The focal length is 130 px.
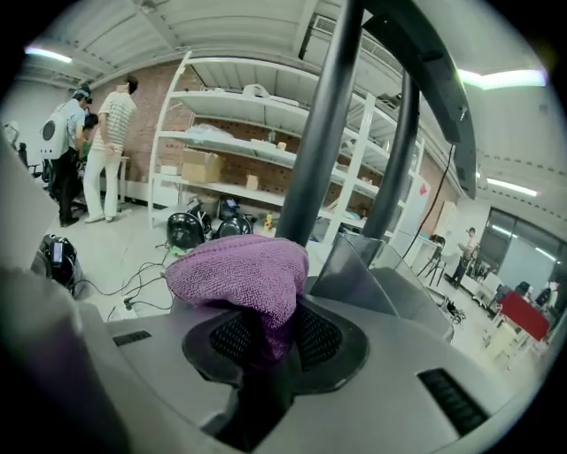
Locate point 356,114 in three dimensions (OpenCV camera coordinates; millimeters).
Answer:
(938, -1396, 1233)

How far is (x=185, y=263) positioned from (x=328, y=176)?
6.63 inches

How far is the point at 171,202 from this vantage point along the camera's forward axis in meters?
1.685

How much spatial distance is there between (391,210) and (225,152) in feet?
6.266

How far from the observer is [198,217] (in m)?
1.016

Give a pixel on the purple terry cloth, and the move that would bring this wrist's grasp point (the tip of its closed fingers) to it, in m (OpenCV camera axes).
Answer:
(235,270), offset (-0.021, -0.027, -0.028)

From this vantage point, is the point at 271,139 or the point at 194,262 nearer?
the point at 194,262

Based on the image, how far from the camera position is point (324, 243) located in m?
1.419

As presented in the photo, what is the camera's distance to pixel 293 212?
166 mm

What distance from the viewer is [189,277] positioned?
77mm

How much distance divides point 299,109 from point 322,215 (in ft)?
3.357

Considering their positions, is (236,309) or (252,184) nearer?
(236,309)

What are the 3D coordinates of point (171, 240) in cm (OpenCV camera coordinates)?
(-81.4, 9.4, 84.2)

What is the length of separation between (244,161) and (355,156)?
4.355 ft

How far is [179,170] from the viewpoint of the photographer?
1.106m

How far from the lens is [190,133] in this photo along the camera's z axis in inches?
36.70

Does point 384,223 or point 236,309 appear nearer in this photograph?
point 236,309

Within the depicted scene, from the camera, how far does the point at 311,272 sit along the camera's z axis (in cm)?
104.6
